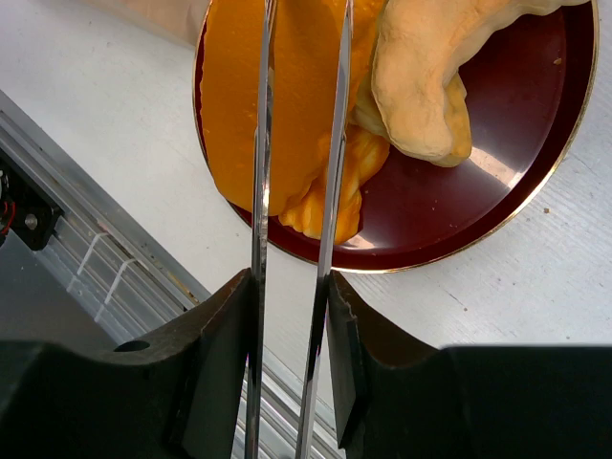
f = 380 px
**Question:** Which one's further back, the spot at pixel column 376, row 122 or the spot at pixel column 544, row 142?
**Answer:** the spot at pixel column 544, row 142

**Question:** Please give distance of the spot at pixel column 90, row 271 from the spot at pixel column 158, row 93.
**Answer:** 22.7 cm

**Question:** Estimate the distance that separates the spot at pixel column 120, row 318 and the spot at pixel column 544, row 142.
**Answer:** 45.5 cm

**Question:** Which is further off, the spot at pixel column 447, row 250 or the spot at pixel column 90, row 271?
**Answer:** the spot at pixel column 90, row 271

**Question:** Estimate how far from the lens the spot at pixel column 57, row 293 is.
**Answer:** 46.8 cm

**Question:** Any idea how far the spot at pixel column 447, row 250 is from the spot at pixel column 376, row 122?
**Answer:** 11.4 cm

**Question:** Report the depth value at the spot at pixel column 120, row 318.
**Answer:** 43.7 cm

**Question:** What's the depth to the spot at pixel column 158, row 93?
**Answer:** 37.9 cm

